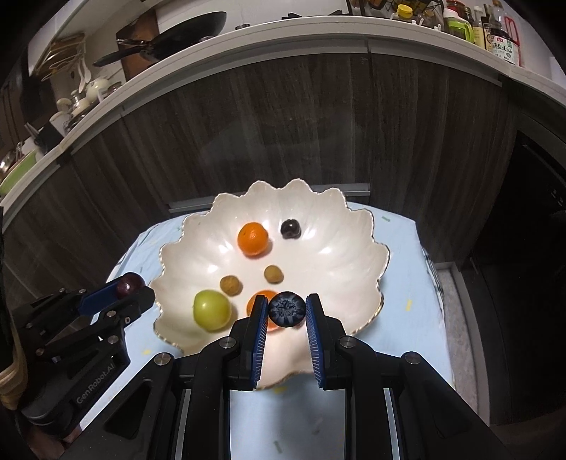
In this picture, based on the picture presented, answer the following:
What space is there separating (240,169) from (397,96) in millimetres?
389

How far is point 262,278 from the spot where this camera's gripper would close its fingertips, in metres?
0.164

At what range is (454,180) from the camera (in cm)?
42.5

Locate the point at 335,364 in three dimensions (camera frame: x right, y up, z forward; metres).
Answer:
(0.018, -0.045, 0.071)

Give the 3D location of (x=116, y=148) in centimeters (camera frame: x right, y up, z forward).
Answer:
(-48.6, 27.2, 43.9)

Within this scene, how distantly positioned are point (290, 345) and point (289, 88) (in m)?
0.427

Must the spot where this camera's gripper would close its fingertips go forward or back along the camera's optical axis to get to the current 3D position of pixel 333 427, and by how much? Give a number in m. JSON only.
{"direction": "forward", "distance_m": 0.023}

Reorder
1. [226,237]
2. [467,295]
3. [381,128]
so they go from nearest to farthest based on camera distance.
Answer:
[226,237]
[381,128]
[467,295]

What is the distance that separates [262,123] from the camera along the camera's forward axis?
404mm

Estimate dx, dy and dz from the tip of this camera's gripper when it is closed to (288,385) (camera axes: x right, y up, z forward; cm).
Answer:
(0.2, -11.2, 6.5)

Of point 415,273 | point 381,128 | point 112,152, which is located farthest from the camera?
point 112,152

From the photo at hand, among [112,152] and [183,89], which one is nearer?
[183,89]

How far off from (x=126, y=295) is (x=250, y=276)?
17.9 centimetres

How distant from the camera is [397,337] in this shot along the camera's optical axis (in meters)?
0.202

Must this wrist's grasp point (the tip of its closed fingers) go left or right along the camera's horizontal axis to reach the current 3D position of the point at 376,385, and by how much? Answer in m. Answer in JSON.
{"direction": "right", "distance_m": 0.028}

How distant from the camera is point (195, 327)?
0.232 metres

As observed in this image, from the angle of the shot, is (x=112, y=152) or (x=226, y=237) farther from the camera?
(x=112, y=152)

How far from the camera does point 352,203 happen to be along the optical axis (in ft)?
1.202

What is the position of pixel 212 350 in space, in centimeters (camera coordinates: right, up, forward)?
(-2.8, -4.1, 7.3)

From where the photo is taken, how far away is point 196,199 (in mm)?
571

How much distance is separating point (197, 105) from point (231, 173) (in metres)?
0.192

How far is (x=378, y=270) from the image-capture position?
20.8cm

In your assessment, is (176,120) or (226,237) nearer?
(226,237)

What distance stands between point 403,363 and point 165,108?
567 mm

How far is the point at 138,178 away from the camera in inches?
20.51

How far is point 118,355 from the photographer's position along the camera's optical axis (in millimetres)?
76

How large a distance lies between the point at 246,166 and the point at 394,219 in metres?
0.348
